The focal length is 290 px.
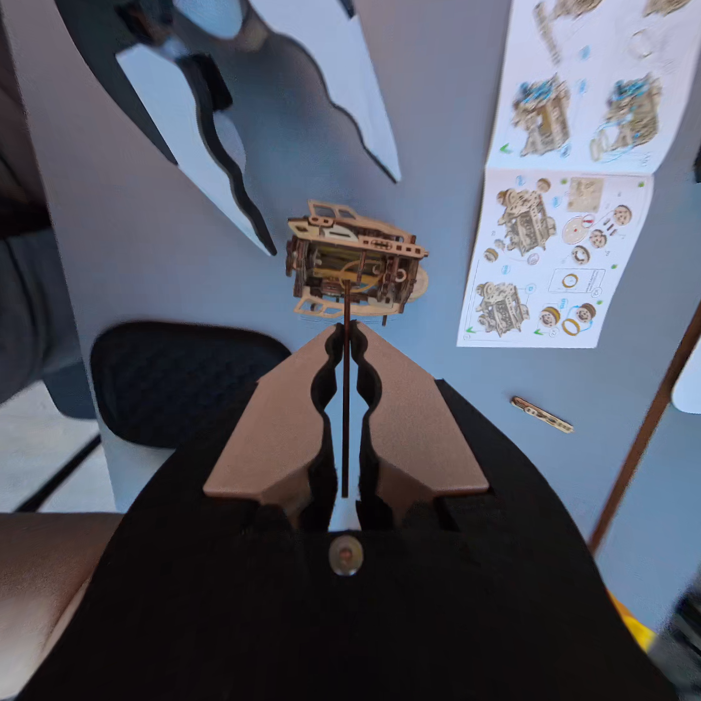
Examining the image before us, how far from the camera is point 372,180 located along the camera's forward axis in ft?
0.772

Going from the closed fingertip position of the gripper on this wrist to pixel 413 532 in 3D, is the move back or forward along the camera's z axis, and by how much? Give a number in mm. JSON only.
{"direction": "back", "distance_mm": 100}

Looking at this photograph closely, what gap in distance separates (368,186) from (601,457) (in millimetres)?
391

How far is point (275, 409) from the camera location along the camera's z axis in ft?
0.280

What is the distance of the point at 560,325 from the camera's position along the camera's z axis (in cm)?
28.5

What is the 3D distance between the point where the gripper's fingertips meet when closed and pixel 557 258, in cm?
22.3

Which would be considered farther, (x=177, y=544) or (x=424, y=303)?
(x=424, y=303)

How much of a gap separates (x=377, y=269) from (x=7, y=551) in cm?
31.2

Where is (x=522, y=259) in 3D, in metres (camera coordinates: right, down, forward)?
(0.151, -0.080, 0.259)

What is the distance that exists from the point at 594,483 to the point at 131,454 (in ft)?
1.739

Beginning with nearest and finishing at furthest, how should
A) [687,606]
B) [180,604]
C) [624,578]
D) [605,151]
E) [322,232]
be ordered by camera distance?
1. [180,604]
2. [322,232]
3. [605,151]
4. [624,578]
5. [687,606]

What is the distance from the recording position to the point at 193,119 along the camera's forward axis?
13.8 centimetres

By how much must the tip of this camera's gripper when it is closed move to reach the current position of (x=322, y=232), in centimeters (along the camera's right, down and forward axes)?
(-1.6, -5.9, 2.8)

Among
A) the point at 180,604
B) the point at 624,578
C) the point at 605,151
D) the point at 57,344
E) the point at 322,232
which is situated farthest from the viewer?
the point at 624,578

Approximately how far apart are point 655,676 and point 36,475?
1.774m

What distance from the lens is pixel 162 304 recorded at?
0.859ft

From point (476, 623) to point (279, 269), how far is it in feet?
0.831

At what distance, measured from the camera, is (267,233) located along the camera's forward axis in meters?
0.184

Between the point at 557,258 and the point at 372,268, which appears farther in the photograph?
the point at 557,258

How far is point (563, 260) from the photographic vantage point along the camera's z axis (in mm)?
260

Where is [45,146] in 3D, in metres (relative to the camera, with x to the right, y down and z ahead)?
(-0.225, -0.150, 0.217)

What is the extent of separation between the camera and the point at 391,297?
21.0 centimetres

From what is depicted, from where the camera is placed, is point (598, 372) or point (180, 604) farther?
point (598, 372)

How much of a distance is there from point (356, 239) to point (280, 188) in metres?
0.098

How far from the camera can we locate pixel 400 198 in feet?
0.790

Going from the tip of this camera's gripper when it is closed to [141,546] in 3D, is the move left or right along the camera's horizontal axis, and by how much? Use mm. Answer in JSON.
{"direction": "left", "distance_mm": 37}

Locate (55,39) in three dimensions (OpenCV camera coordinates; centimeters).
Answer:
(-19.7, -20.8, 19.7)
